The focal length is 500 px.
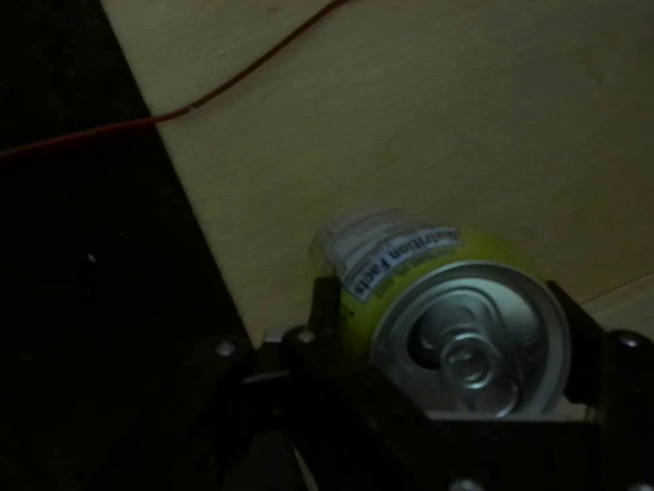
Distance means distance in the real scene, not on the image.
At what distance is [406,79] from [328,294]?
17.5cm

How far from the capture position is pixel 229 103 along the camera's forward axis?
0.27 metres

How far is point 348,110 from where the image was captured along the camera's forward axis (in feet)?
0.91

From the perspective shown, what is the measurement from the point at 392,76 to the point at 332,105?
0.122 ft

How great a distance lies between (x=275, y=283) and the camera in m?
0.30

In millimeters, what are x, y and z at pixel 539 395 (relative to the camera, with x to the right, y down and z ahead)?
(61, 43, 140)

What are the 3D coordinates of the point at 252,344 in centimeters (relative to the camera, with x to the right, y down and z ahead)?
(-4.6, 6.2, 31.4)

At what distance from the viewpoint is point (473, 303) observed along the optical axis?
0.14 metres

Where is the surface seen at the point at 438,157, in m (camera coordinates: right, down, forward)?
(0.066, -0.052, 0.295)

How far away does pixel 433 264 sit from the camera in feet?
0.46

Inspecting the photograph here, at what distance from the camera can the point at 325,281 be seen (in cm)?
15.4

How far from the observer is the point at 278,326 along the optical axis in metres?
0.31

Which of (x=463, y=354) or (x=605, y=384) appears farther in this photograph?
(x=463, y=354)

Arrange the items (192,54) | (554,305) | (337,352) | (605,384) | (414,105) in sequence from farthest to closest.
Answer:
(414,105) > (192,54) > (554,305) > (337,352) > (605,384)

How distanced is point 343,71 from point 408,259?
0.526ft

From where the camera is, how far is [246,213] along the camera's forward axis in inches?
11.29

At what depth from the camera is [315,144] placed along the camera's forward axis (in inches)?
11.04

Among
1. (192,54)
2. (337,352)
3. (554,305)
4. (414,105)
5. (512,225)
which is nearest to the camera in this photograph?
(337,352)

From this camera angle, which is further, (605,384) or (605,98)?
(605,98)

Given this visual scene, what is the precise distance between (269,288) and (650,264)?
0.27 metres

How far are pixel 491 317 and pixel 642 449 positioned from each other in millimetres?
66

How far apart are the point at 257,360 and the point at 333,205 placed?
18.1 cm

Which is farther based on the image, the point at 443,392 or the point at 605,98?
the point at 605,98
